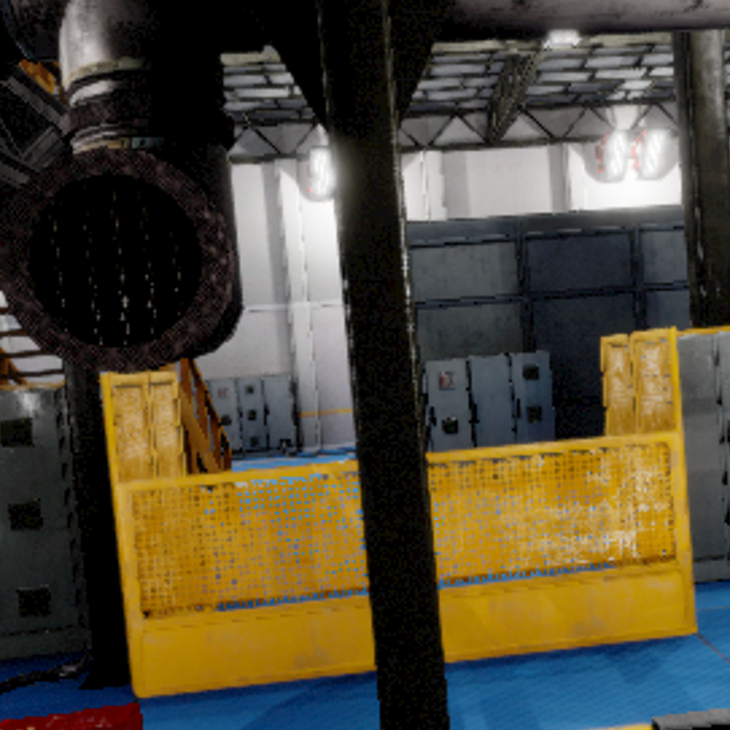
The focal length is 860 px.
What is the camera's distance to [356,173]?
8.06ft

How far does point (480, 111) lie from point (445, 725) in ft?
76.9

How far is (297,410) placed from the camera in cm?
2418

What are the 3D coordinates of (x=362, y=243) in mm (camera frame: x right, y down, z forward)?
(6, -336, 2455)

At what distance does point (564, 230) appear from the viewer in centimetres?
1458

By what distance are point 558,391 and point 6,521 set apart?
379 inches

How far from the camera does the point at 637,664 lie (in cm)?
556

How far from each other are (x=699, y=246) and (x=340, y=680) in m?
5.88

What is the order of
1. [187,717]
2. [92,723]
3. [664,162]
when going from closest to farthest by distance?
[92,723]
[187,717]
[664,162]

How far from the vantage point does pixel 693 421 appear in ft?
23.8

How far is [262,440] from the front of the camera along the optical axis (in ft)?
77.7

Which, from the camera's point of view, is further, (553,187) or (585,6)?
(553,187)

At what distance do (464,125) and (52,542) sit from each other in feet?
64.2

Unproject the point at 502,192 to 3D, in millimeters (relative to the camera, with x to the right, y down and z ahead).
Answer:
(3984, -4829, 24246)

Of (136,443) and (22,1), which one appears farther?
(136,443)

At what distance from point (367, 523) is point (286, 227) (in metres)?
22.2

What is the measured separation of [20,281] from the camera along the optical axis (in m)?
2.38

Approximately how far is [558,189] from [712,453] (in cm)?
1806

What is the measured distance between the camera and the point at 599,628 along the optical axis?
604 cm

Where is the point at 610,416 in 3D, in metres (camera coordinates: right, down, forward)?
(2.35, 0.49, 7.94)

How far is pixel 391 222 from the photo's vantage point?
2.45 meters

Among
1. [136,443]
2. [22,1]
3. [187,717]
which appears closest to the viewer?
[22,1]

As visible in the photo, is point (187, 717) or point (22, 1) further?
point (187, 717)
